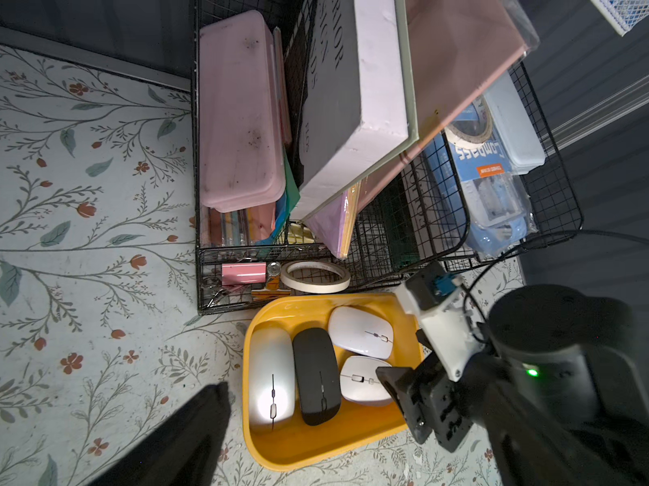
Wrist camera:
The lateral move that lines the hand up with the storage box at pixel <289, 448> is 69 millimetres left.
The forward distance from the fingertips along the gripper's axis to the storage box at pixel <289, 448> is 111 millimetres.
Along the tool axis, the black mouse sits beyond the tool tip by 190 millimetres.
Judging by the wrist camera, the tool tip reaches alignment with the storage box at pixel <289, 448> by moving down.
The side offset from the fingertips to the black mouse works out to 49 millimetres left.
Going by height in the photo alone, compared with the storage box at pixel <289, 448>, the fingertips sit higher.
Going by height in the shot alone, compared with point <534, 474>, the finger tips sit higher.
